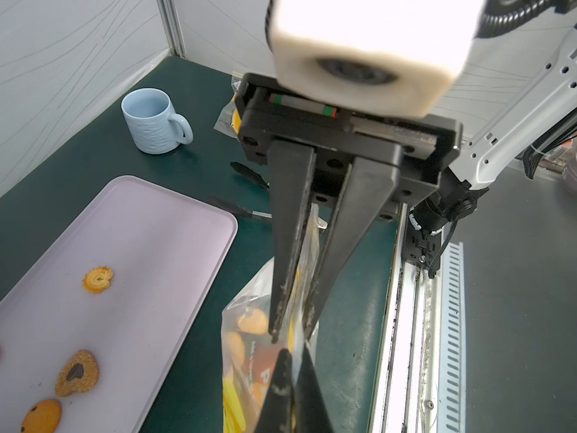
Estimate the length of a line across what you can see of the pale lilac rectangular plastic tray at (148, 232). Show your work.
Real size ≈ 27.1 cm
Opposite edges: (18, 282), (173, 360)
Apparent size = √((173 - 18)² + (360 - 282)²) = 174 px
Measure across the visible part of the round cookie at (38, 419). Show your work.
Real size ≈ 4.0 cm
Opposite edges: (28, 412), (54, 431)
Apparent size = √((54 - 28)² + (431 - 412)²) = 32 px
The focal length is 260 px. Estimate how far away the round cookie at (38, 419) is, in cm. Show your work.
Depth = focal length × real size / apparent size = 260 × 4.0 / 32 = 32.5 cm
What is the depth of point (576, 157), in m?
0.589
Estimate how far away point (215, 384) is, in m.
0.359
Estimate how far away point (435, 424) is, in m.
0.362
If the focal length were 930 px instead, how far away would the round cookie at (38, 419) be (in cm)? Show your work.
Depth = focal length × real size / apparent size = 930 × 4.0 / 32 = 116.2 cm
